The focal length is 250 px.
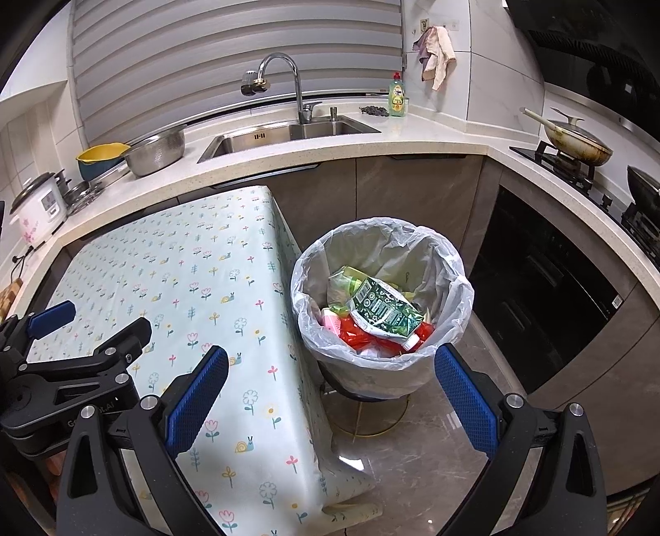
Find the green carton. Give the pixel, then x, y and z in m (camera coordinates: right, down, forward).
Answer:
[386, 311], at (0.084, 0.053, 0.384)

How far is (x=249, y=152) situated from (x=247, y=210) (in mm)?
236

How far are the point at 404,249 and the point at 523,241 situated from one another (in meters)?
0.602

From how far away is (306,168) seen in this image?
0.626m

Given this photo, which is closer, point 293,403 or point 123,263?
point 293,403

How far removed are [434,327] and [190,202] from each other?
2.101ft

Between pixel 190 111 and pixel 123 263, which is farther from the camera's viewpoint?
pixel 190 111

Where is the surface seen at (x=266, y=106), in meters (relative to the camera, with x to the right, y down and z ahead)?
(-0.297, -0.779, 0.958)

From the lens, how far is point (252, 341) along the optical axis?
27.8cm

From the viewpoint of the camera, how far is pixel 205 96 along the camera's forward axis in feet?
2.751

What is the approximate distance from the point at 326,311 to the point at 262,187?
343 mm

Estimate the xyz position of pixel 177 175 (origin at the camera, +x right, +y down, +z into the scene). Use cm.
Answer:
(-43.0, -28.4, 57.9)

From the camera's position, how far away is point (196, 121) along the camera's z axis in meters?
0.909

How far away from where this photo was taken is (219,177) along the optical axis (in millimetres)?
573

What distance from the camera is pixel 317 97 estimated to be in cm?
100.2

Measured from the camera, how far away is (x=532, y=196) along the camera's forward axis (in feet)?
1.944

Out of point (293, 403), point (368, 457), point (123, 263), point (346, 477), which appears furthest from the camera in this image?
point (368, 457)

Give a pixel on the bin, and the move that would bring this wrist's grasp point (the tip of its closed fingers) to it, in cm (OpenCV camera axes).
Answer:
[445, 256], offset (17.2, -6.8, 23.2)

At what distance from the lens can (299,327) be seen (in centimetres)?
30.6
